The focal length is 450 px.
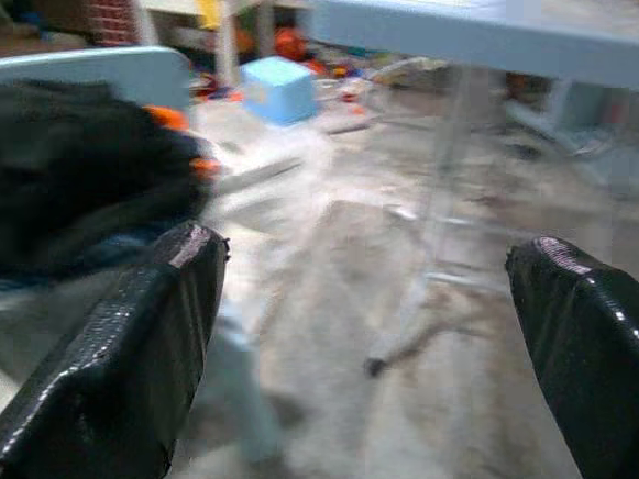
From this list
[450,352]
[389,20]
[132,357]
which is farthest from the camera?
[450,352]

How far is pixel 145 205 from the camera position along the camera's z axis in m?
0.376

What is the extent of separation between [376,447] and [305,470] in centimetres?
14.1

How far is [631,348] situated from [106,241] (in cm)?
35.6

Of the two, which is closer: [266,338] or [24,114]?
[24,114]

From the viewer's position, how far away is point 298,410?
0.903m

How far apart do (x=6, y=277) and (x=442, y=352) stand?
87.3 centimetres

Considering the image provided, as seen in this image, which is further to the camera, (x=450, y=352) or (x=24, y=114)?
(x=450, y=352)

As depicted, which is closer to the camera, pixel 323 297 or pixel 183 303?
pixel 183 303

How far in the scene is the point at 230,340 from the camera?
69.7cm

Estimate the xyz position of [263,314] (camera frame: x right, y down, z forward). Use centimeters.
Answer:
(-13.5, 18.2, 108.0)

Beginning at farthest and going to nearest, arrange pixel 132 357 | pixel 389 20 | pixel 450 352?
pixel 450 352
pixel 389 20
pixel 132 357

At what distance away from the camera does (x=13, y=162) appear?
1.169ft

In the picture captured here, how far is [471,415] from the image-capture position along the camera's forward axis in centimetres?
89.5

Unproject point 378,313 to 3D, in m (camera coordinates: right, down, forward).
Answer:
(0.145, 0.182, 1.091)

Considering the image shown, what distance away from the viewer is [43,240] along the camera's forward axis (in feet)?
1.138

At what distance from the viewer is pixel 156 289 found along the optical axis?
2.74 inches

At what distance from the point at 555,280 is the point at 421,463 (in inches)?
34.12

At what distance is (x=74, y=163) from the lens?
371 mm

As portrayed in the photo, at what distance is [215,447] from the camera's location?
0.851 metres

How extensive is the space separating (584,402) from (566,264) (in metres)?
0.024

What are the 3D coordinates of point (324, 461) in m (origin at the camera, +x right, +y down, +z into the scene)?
(0.010, 0.416, 0.832)

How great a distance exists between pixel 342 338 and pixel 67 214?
758 millimetres
